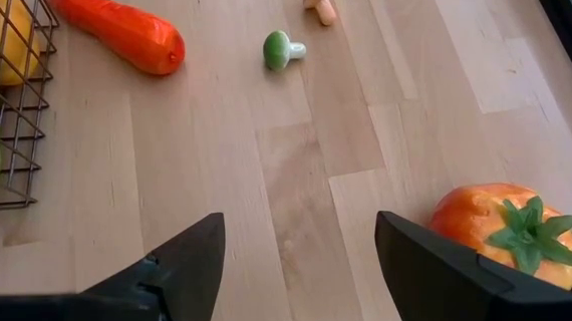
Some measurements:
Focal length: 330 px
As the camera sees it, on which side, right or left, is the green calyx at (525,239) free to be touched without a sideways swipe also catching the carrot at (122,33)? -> right
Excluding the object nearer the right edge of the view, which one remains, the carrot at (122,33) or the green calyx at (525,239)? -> the carrot
